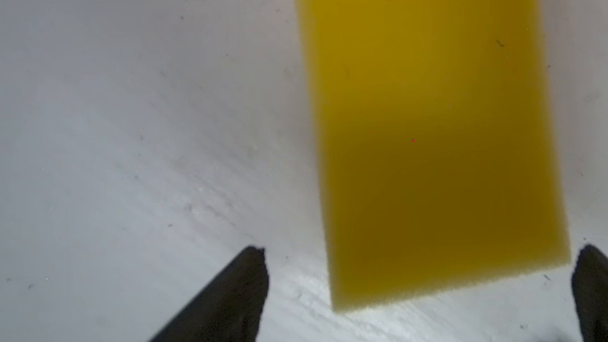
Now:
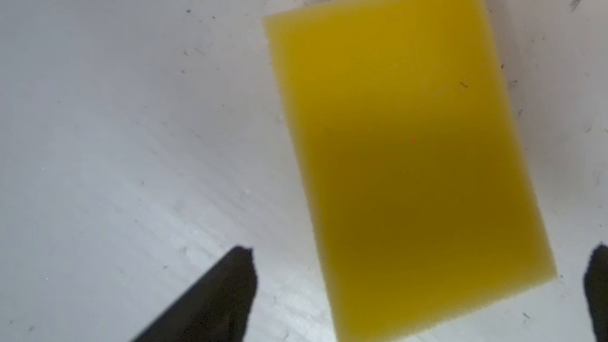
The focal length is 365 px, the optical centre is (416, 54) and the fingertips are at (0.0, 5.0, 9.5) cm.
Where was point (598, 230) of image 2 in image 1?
out of view
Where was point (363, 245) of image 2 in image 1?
[374, 211]
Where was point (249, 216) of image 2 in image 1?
[258, 173]
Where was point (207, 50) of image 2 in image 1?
out of view
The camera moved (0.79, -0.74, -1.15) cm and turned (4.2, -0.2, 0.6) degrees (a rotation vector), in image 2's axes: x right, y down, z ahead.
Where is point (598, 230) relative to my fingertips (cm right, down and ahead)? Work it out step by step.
In image 1: out of view, so can't triangulate
Estimated depth: about 14.9 cm
Right of the camera: about 7.4 cm
Down from the camera: about 6.7 cm
Offset = (right, down, depth) - fingertips = (7.4, 6.7, 14.9) - (0.0, 5.0, 9.5) = (7.4, 1.7, 5.4) cm
Is that point where the fingertips would close? no
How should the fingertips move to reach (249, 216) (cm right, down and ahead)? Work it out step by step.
In image 1: (258, 173)
Lens distortion: small, but non-square pixels can throw off triangulation
Estimated depth: about 13.3 cm
Right of the camera: about -6.1 cm
Down from the camera: about 5.5 cm
Offset = (right, down, depth) - fingertips = (-6.1, 5.5, 13.3) - (0.0, 5.0, 9.5) = (-6.1, 0.5, 3.8) cm
Is that point where the fingertips would close? no
